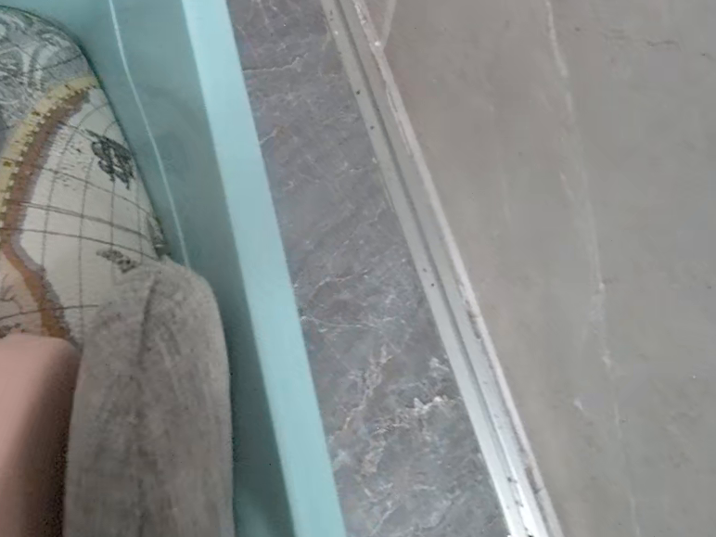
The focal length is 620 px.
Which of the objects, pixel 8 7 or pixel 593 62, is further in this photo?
pixel 593 62

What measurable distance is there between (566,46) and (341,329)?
0.599ft

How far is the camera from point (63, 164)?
163 mm

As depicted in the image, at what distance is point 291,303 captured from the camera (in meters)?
0.15

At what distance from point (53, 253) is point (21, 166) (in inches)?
1.20

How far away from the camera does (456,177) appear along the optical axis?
449 mm

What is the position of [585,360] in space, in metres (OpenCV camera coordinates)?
(0.120, 0.048, 0.412)

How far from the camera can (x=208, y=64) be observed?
151 millimetres

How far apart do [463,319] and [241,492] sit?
31.2 centimetres

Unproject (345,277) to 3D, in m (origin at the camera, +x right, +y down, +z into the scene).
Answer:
(-0.011, 0.005, 0.365)

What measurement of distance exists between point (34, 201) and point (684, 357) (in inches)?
12.93

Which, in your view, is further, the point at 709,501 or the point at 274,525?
the point at 709,501

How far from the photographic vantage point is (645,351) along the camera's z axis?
1.265 ft

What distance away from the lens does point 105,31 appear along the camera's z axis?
0.658ft

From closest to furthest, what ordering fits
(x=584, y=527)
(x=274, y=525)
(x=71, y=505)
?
(x=71, y=505), (x=274, y=525), (x=584, y=527)

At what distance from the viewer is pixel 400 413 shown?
0.36 m

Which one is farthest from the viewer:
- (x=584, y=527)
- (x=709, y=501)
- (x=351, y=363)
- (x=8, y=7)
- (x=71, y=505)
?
(x=584, y=527)

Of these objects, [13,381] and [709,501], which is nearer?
[13,381]

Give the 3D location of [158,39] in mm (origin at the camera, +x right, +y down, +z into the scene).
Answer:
(-56, -61, 167)

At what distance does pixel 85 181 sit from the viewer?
0.541 ft

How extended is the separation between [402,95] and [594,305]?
0.18 metres

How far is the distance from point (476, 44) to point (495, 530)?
26.2cm

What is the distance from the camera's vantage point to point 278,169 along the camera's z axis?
357 millimetres
